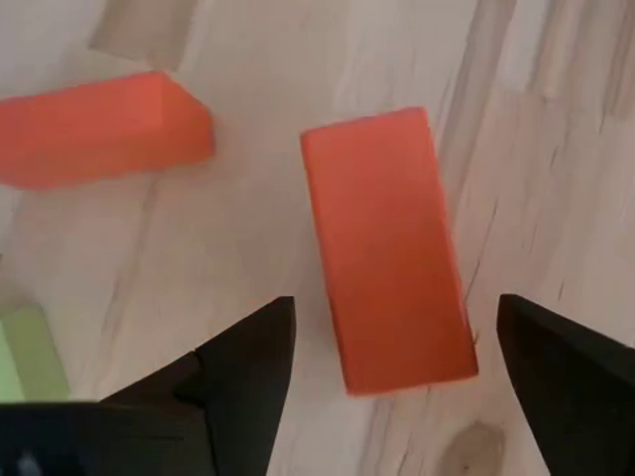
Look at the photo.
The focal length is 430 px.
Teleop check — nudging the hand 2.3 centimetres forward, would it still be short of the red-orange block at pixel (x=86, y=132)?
no

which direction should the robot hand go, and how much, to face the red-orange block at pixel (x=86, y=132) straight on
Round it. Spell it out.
eight centimetres left, then four centimetres up

